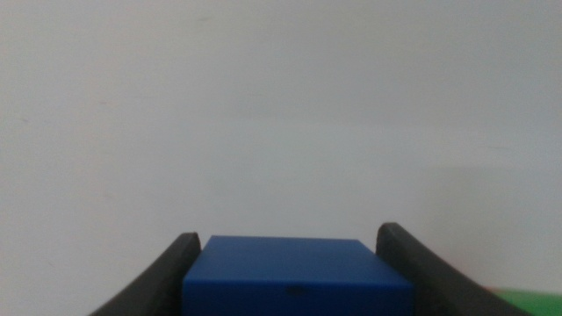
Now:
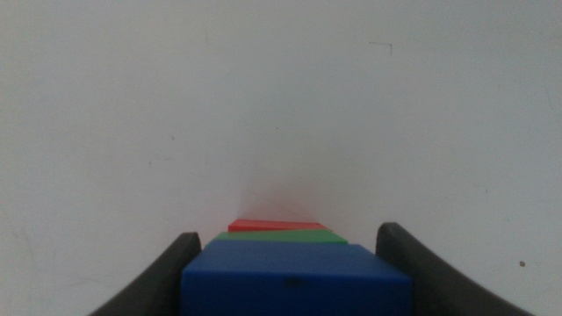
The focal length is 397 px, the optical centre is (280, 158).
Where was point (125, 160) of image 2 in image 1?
hidden
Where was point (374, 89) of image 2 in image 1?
[512, 186]
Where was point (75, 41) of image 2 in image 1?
[293, 156]
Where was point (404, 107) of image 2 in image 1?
[534, 198]
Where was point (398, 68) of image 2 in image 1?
[525, 169]
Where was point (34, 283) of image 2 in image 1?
out of view
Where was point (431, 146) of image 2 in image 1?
[558, 227]
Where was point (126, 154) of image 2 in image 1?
hidden
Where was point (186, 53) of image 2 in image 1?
[375, 162]
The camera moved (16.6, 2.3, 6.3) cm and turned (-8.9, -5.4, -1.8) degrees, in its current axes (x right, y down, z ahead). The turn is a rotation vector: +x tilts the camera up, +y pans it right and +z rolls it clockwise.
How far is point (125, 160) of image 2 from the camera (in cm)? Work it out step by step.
Same point in image 1: hidden, so can't triangulate
Estimated depth ≈ 23.9 cm
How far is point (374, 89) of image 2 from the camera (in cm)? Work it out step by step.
Same point in image 1: (512, 186)
Lens distortion: small
Corrected for the turn = (512, 186) rotated by (8.9, 5.4, 1.8) degrees = (565, 132)
Shift in x = 565 − 374 = 191 px
Pixels from centre = 565 − 280 = 285 px
Depth = (focal length × move right − pixels from centre × move ahead) / shift = (397 × 16.6 − 285 × 6.3) / 191 = (6590.2 − 1795.5) / 191 = 4794.7 / 191 = 25.1 cm
